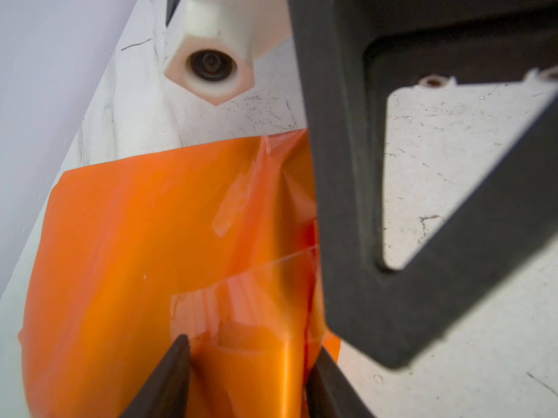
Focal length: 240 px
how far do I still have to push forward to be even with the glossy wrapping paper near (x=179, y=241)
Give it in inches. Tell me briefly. About 1.4 in along the axis.
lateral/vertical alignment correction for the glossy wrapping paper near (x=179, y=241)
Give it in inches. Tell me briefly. Shift it 1.3 in left and 1.0 in up.
